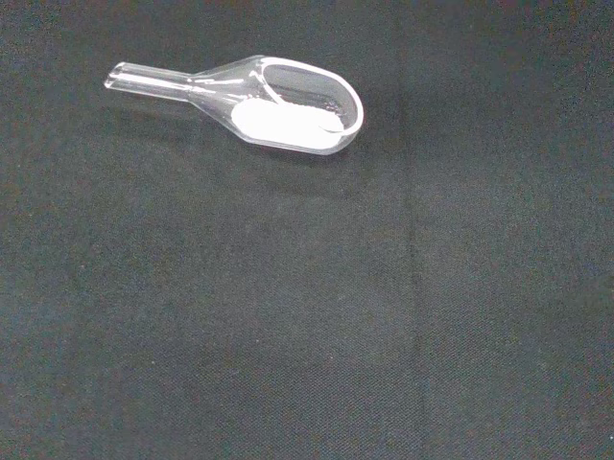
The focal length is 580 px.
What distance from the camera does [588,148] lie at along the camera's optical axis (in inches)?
10.65

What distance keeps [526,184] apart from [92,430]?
195 millimetres

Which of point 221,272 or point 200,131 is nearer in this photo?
point 221,272

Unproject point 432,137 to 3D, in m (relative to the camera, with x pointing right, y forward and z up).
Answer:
(0.055, 0.263, 0.042)

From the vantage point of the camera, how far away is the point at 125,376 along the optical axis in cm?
19.6

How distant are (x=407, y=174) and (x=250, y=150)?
67mm

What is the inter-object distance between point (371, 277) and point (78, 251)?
0.359 feet

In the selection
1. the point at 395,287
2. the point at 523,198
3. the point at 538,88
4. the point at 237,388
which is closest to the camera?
the point at 237,388

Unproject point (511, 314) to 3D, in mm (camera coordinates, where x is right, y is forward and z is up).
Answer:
(77, 224, -32)

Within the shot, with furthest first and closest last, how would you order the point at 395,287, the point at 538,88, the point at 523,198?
1. the point at 538,88
2. the point at 523,198
3. the point at 395,287

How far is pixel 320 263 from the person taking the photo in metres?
0.225

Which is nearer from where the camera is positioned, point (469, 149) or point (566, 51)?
point (469, 149)

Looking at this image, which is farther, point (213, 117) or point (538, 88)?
point (538, 88)

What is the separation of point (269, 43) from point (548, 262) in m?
0.160

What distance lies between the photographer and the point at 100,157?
0.779ft

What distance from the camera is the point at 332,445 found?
0.193m

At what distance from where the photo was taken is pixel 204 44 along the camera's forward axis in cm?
27.5

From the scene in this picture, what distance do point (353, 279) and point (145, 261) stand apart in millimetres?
78

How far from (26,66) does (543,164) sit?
0.230 metres

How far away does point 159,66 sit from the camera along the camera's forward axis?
265 mm

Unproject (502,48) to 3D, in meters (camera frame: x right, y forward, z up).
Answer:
(0.097, 0.297, 0.092)

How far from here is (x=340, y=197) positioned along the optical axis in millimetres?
241

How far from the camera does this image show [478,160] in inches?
10.20
